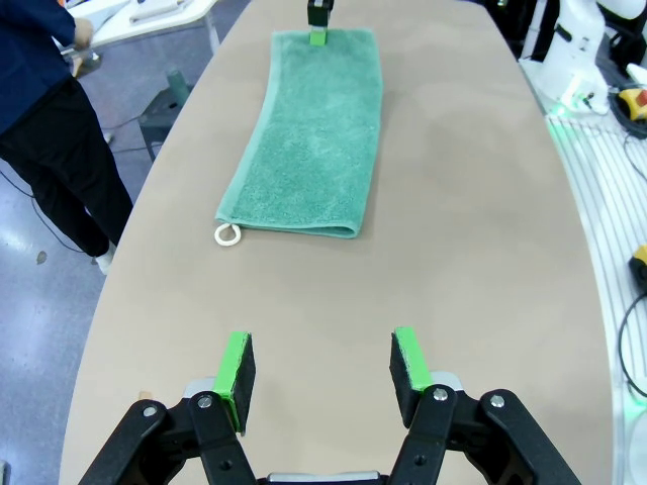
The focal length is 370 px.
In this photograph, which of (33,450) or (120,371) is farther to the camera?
(33,450)

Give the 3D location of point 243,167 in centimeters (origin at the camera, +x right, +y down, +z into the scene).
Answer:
(-10.4, -10.9, 46.7)

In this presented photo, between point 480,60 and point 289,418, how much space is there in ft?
2.168

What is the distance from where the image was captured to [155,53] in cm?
242.7

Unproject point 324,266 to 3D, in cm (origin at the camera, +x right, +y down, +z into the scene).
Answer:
(0.2, 1.7, 39.0)

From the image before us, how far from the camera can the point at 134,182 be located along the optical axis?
170.3 centimetres

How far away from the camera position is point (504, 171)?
1.440ft

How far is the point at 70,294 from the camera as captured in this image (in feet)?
4.625

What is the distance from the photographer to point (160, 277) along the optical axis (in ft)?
1.309

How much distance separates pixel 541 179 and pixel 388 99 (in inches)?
10.02

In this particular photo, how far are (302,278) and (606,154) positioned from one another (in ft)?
2.461

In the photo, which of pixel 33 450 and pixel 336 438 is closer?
pixel 336 438

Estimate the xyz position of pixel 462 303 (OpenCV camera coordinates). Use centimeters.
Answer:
(14.4, 5.5, 35.6)

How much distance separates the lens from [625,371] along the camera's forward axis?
40.3cm

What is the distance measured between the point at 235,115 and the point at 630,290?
2.401 ft

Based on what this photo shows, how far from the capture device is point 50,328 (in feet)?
4.357

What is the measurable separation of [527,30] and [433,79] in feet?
1.933

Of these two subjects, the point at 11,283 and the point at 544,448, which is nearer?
the point at 544,448

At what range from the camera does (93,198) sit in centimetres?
97.8

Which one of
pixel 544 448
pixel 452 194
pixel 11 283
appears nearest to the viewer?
pixel 544 448

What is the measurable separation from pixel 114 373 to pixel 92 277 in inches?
54.09

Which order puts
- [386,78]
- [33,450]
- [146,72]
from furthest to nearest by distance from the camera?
1. [146,72]
2. [33,450]
3. [386,78]

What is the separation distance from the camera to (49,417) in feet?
3.690
